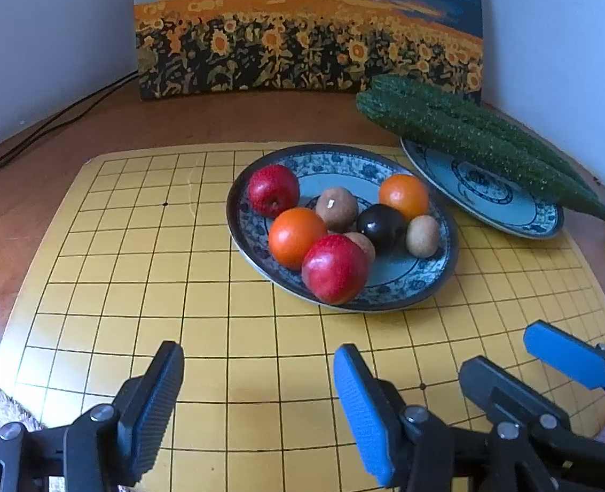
Input: In this picture, how far from the camera is point (111, 307) in millimetres? A rough figure will do.
Output: 154 millimeters
Input: Please tell me the depth of point (257, 223) as seen from the camera. (Unit: millimetres) A rough figure will do.
Output: 197 millimeters
Input: Give me the depth of point (492, 293). (Unit: millimetres) A rough figure will do.
Output: 190 millimeters
Input: Compare the depth of point (250, 70) and point (126, 290); which is closer to the camera?
Output: point (126, 290)
